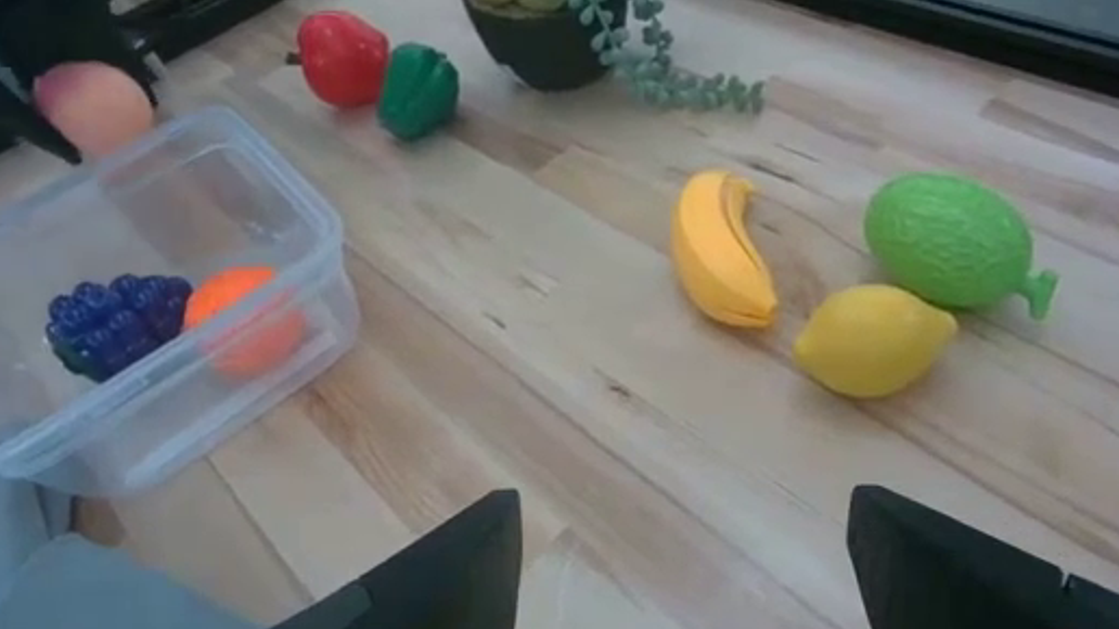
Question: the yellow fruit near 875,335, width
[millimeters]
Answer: I'd say 45 mm.

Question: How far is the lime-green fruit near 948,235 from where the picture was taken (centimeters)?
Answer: 27.8 cm or so.

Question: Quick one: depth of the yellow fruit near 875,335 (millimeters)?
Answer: Its depth is about 261 mm.

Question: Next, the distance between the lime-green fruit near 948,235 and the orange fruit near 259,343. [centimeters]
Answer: Roughly 28.6 cm.

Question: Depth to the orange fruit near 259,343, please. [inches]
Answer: About 11.6 in.

